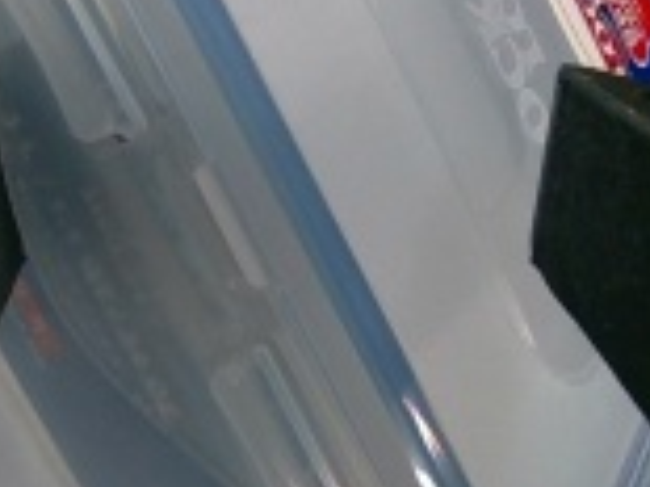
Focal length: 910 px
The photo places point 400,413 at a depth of nine centimetres.
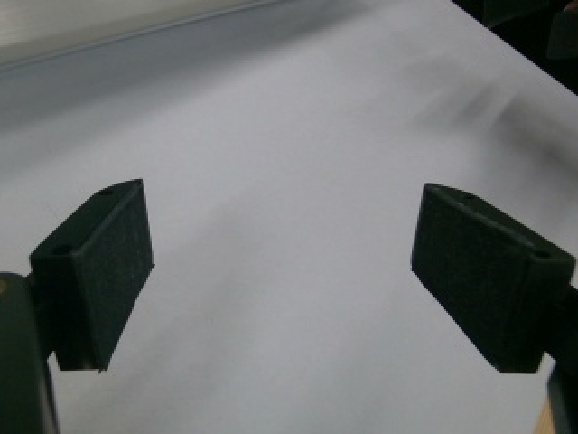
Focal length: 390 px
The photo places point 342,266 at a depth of twenty centimetres.
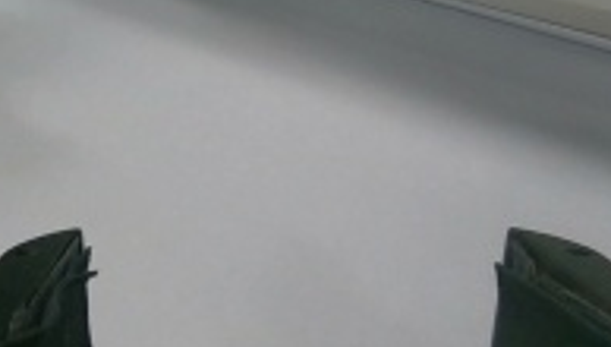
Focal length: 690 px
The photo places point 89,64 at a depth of thirty-one centimetres.
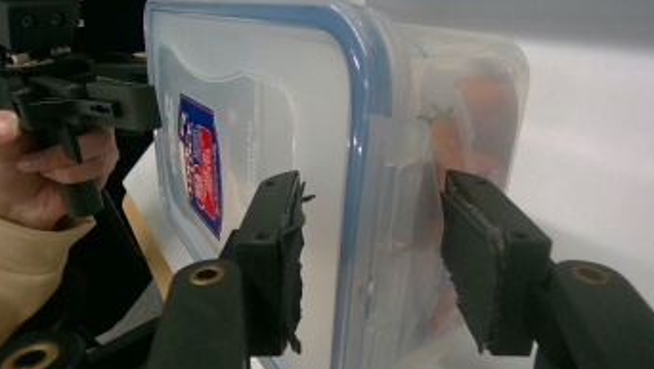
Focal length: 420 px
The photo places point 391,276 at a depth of nine centimetres.
